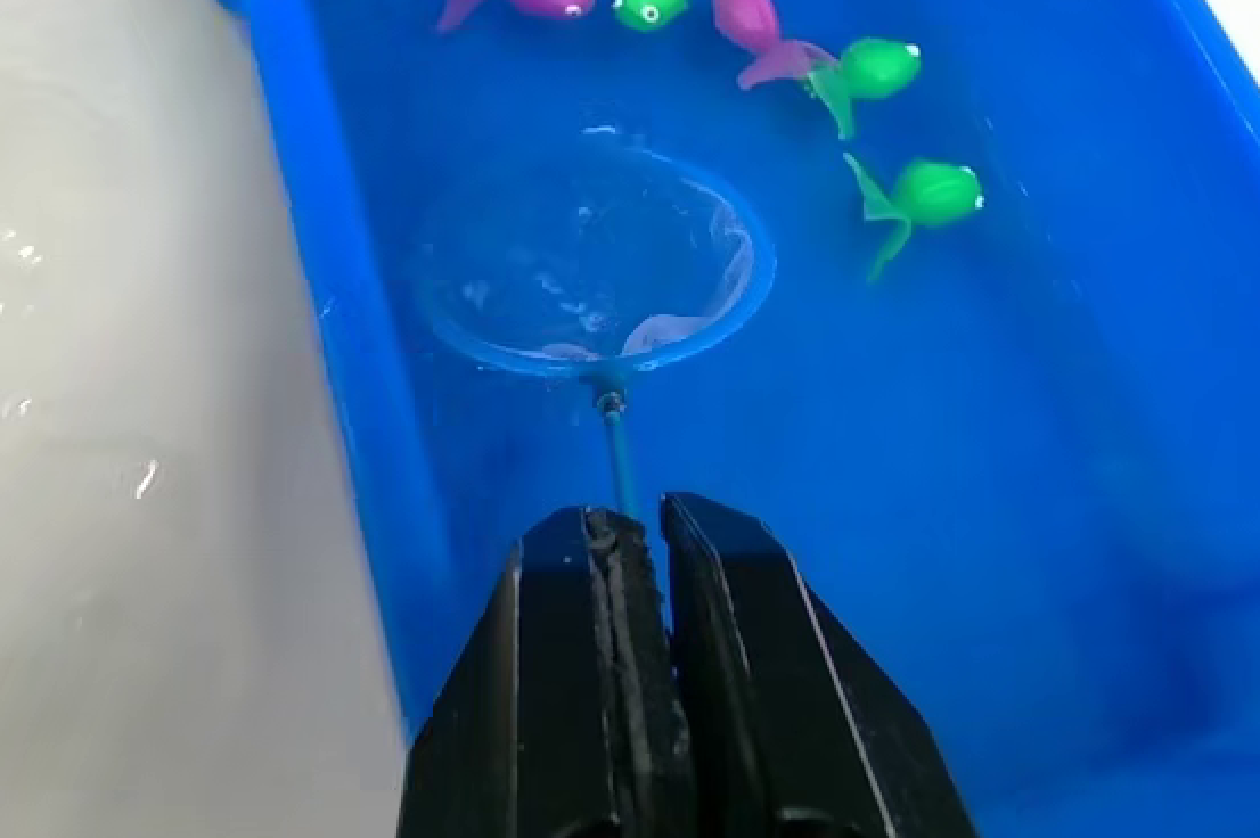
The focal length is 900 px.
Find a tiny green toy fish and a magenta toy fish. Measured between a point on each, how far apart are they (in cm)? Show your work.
Tiny green toy fish: at (935, 194), depth ≈ 20.3 cm
Magenta toy fish: at (743, 7), depth ≈ 21.1 cm
Gap in the image plane ≈ 6.3 cm
Depth gap = 21.1 − 20.3 = 0.8 cm
Distance = √(gap in the image plane² + depth gap²) = √(6.3² + 0.8²) = 6.4 cm
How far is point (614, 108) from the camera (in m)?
0.207
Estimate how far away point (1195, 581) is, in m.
0.184
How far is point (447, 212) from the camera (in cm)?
19.0
